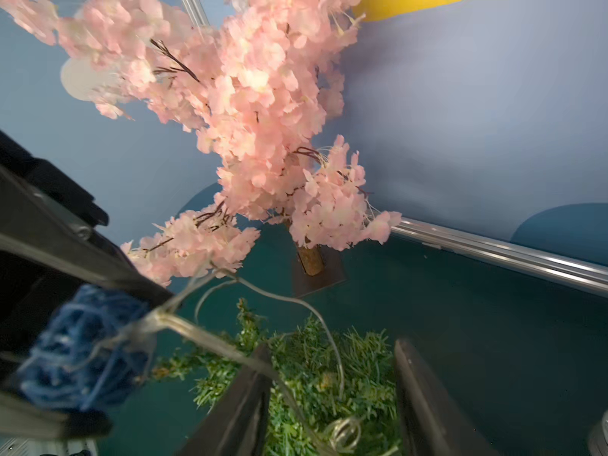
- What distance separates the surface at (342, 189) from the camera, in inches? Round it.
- 14 inches
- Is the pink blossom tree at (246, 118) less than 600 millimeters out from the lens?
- yes
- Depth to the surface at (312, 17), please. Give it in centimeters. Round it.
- 29 centimeters
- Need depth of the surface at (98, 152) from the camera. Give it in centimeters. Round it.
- 67 centimeters
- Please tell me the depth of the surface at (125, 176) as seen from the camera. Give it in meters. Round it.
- 0.72 meters
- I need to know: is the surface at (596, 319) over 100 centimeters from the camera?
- no
